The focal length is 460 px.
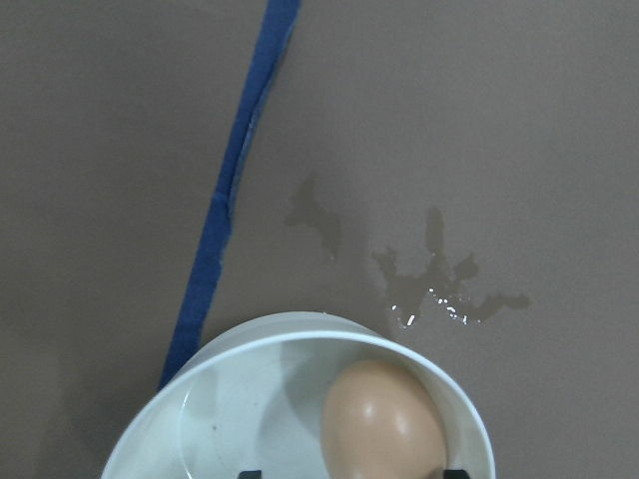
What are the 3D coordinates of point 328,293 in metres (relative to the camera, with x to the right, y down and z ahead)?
(0.003, 0.019, 0.173)

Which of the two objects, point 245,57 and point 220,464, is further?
point 220,464

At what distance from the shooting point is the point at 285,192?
162mm

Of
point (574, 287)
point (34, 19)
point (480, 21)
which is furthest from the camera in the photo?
point (574, 287)

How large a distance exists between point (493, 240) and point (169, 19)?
13.7cm

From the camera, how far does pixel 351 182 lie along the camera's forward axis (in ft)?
0.54

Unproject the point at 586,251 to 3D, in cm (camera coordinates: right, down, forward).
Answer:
(10.7, 0.4, 18.6)

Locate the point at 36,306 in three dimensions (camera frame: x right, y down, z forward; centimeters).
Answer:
(-9.7, 2.2, 15.8)

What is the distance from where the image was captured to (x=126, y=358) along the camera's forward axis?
0.547ft

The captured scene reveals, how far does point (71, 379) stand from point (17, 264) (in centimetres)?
4.5

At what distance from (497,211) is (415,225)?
0.107ft

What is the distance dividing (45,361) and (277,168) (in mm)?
106

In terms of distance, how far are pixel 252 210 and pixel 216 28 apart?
5.9cm

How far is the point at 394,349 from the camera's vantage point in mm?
138

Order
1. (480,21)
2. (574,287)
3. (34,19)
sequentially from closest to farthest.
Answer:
(34,19)
(480,21)
(574,287)

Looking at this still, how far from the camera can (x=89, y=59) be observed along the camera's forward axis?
0.470ft

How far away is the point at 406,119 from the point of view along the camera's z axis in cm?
16.3

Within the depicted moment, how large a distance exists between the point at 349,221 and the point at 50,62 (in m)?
0.11

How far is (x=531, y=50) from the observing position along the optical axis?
0.538 ft

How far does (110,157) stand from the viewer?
0.494 ft

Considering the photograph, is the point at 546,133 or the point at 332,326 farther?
the point at 546,133

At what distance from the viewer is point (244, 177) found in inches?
6.25
